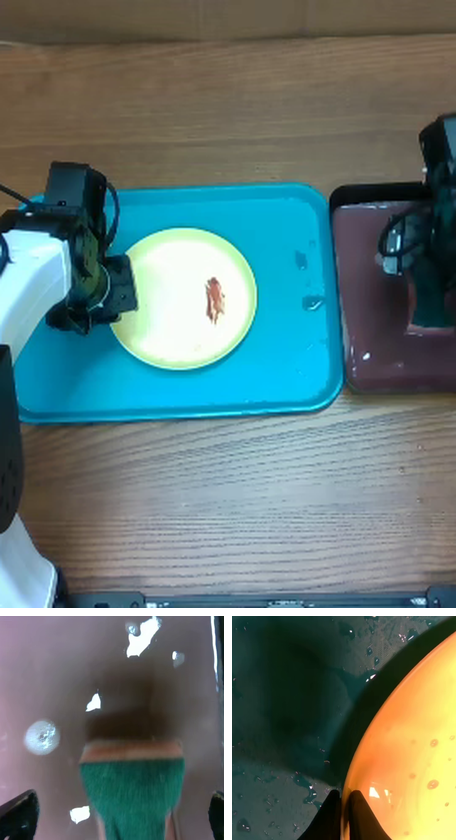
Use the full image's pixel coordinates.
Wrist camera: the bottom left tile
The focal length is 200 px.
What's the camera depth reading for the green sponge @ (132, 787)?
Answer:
10.1 cm
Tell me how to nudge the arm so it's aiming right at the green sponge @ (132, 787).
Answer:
Right 0.5 cm / up 0.2 cm
